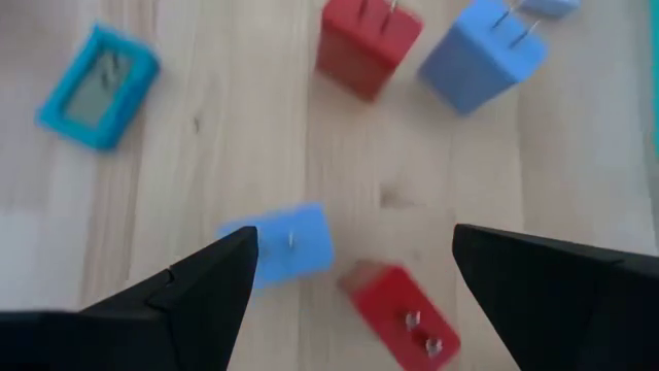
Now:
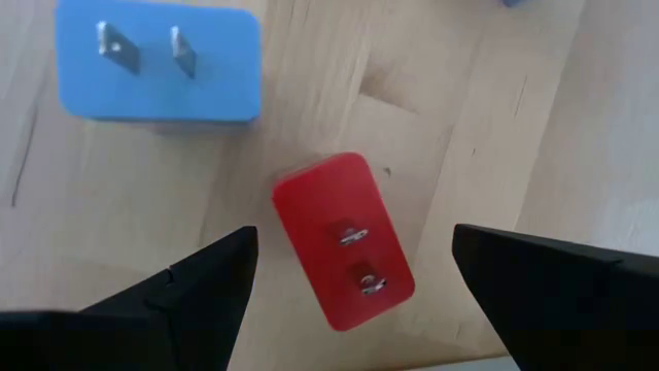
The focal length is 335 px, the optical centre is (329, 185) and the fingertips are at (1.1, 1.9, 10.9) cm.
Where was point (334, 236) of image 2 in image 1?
[399, 321]
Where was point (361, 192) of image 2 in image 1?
[409, 288]
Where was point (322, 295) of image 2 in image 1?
[400, 358]
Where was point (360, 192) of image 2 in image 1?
[408, 288]
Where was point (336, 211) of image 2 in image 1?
[395, 304]
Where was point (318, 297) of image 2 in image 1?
[397, 360]
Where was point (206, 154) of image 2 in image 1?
[295, 287]
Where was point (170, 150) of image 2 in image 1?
[278, 292]
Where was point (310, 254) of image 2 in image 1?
[387, 336]
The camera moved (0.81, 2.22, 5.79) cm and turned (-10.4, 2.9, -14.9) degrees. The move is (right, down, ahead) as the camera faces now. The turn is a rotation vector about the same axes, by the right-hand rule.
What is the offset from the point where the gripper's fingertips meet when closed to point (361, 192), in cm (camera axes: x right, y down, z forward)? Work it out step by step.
Same point in image 1: (409, 288)
Lens distortion: small
Without the rotation = (409, 288) rotated by (10.4, -2.9, 14.9) degrees = (369, 238)
Shift in y = 238 - 192 = 46 px
Pixels from centre = 238 - 185 = 53 px
Depth = (focal length * move down - pixels from centre * move ahead) / shift = (335 * 2.22 - 53 * 5.79) / 46 = (743.7 - 306.87) / 46 = 436.83 / 46 = 9.5 cm
Right of the camera = (x - centre x) * depth / focal length = (361 - 329) * 9.5 / 335 = 0.9 cm
Down from the camera = (y - centre y) * depth / focal length = (192 - 185) * 9.5 / 335 = 0.2 cm
Offset = (right, down, depth) - fingertips = (0.9, 0.2, 9.5) - (1.1, 1.9, 10.9) = (-0.2, -1.7, -1.4) cm
Between the fingers? no
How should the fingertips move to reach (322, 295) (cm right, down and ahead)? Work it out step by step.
Same point in image 1: (400, 358)
Lens distortion: small
Without the rotation = (400, 358) rotated by (10.4, -2.9, 14.9) degrees = (343, 296)
Shift in x = 343 - 322 = 21 px
Pixels from centre = 343 - 329 = 14 px
Depth = (focal length * move right - pixels from centre * move ahead) / shift = (335 * 0.81 - 14 * 5.79) / 21 = (271.35 - 81.06) / 21 = 190.29 / 21 = 9.1 cm
Right of the camera = (x - centre x) * depth / focal length = (322 - 329) * 9.1 / 335 = -0.2 cm
Down from the camera = (y - centre y) * depth / focal length = (295 - 185) * 9.1 / 335 = 3.0 cm
Offset = (right, down, depth) - fingertips = (-0.2, 3.0, 9.1) - (1.1, 1.9, 10.9) = (-1.3, 1.1, -1.8) cm
Between the fingers? yes
